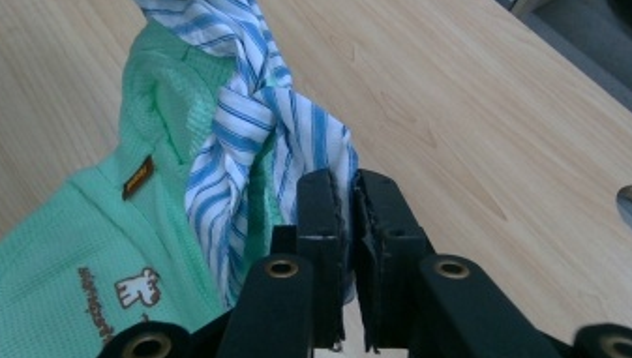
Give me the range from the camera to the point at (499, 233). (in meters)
Looks like 0.278 meters.

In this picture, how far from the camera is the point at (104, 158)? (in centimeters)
Estimated at 26.0 centimeters.

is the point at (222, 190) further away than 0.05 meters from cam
Yes.

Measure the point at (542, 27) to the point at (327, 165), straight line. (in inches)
They're about 59.3 inches apart.

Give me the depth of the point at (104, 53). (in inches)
Estimated at 11.9 inches.

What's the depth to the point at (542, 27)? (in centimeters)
Close to 131.9 centimeters.

